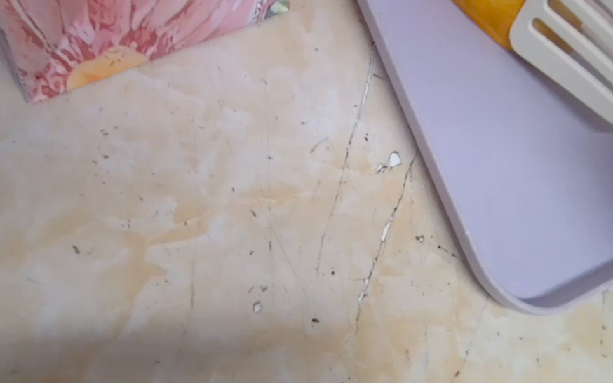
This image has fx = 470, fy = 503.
**Please tell me the depth of the surface at 360,249 as seen from the camera.**
7.6 inches.

**depth from camera for the surface at 10,337**
5.9 inches.

**Let me know the depth of the surface at 597,22.**
8.4 inches.

**Farther one, the surface at 477,318 or the surface at 91,12?**
The surface at 477,318.

**Estimate how far the surface at 10,101 lies from the surface at 62,17 in the physical scene.**
1.6 inches.

